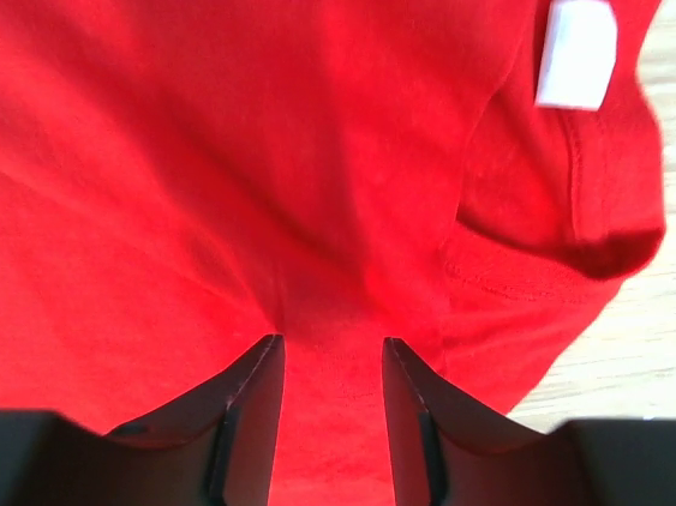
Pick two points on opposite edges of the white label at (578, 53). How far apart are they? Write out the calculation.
Physical size: about 1.8 cm
Opposite edges: (545, 48), (614, 59)
Size in pixels = sqrt((614 - 545)^2 + (59 - 48)^2) = 70 px
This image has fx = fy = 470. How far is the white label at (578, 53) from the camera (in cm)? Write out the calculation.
Distance = focal length * physical size / size in pixels = 470 * 1.8 / 70 = 12.1 cm
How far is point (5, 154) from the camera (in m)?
0.127
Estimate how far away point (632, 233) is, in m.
0.162
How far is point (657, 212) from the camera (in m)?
0.153
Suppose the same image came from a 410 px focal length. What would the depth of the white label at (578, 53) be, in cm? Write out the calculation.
Distance = focal length * physical size / size in pixels = 410 * 1.8 / 70 = 10.5 cm
